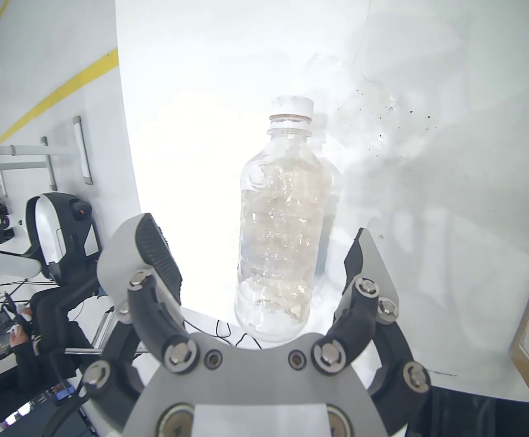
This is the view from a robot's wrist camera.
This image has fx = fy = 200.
Does a 1.9 inches opening suffice to grasp the bottle at (282,214) across its width? (Y/N)
N
Find the depth of the bottle at (282,214). No need to be exact. Tell me briefly.
I'd say 5 inches.
Give me a length estimate for the bottle at (282,214). No need to be exact. Tell me briefly.
My estimate is 7 inches.
